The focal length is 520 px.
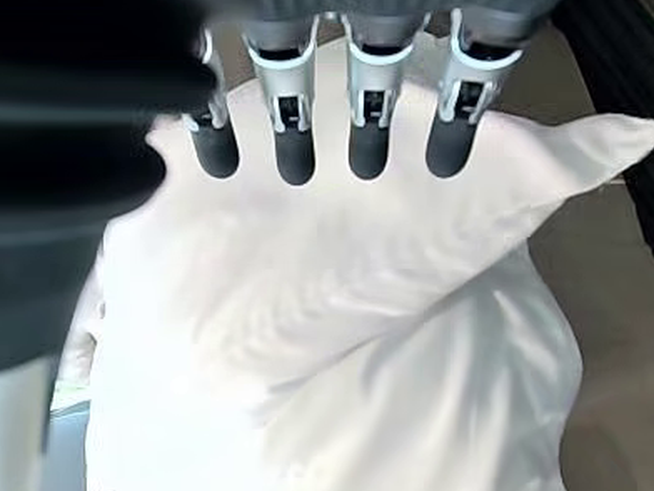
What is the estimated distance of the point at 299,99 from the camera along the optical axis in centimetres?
16.4

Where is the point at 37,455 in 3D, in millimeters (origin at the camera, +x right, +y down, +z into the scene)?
(-59, 43, 103)

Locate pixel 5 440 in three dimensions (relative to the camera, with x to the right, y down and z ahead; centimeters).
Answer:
(-5.9, 3.6, 9.3)

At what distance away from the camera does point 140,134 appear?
7.1 cm

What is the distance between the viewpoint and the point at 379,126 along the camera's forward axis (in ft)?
0.59

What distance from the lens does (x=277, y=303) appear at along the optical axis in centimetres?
37.1

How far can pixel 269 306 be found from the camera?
0.37m

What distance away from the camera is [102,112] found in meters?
0.06

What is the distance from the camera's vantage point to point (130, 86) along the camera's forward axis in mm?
60

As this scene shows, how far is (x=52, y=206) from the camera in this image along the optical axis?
0.06 metres

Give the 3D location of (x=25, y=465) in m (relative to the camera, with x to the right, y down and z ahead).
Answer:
(-0.060, 0.044, 0.100)

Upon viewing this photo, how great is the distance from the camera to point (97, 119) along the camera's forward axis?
0.203ft
